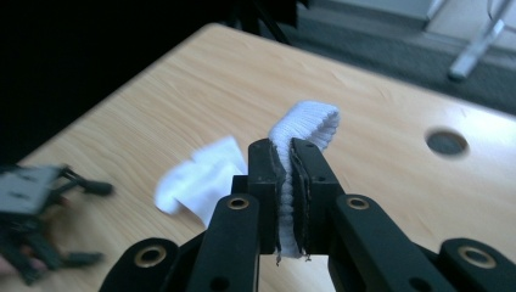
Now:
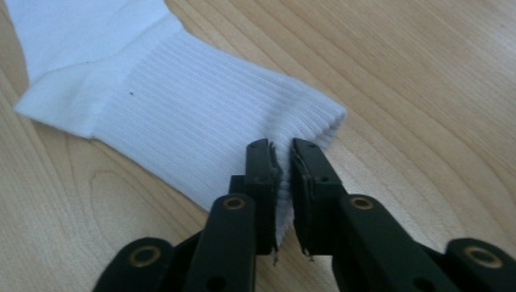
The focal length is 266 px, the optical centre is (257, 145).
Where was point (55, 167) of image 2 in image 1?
out of view
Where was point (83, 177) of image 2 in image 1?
out of view
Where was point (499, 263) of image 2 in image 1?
on the gripper
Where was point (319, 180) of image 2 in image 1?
on the gripper
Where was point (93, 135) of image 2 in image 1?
out of view
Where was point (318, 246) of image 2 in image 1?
on the gripper
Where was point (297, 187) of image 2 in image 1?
on the gripper
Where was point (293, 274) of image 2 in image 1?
out of view
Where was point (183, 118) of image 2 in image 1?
out of view
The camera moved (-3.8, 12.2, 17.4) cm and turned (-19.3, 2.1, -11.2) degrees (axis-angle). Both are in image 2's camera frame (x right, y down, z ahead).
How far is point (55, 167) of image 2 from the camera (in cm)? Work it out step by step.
Same point in image 1: out of view, so can't triangulate
Depth by eye: about 12.6 cm
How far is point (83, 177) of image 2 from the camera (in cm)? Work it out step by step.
Same point in image 1: out of view, so can't triangulate
Depth by eye: about 12.4 cm
